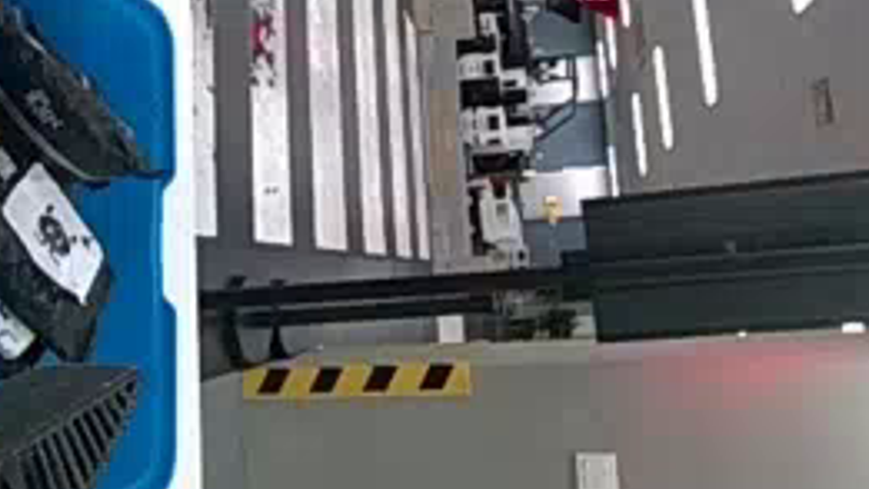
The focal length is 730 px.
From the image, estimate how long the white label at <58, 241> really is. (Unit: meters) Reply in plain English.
It's about 0.066 m long.
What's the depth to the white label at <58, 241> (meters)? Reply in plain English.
Its depth is about 0.383 m.
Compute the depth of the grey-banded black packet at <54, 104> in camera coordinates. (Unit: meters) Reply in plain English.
Looks like 0.371 m.
